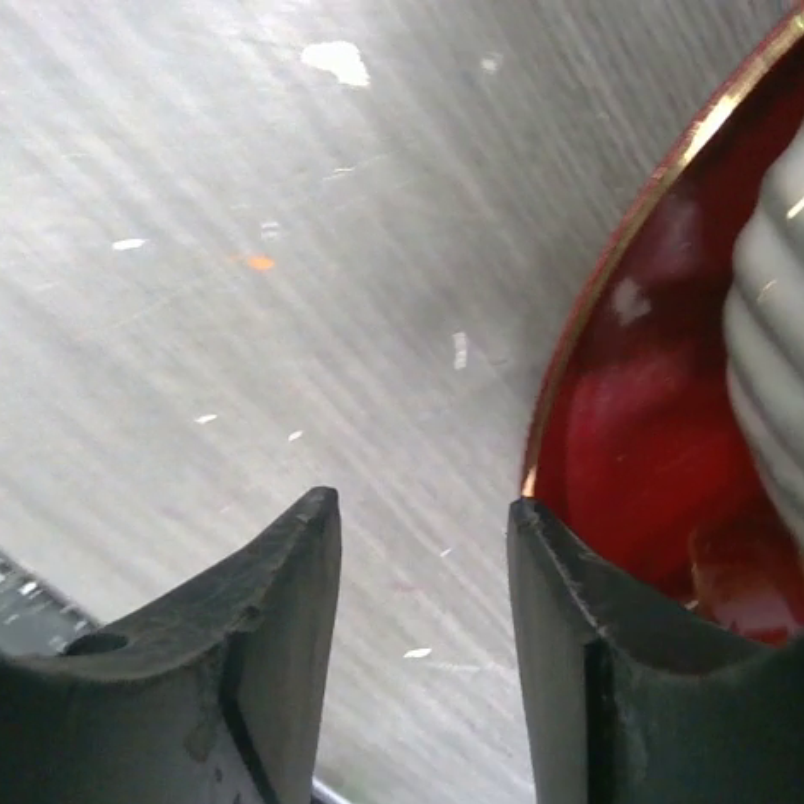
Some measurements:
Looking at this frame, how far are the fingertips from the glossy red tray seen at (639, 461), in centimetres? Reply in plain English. Distance is 5.5cm.
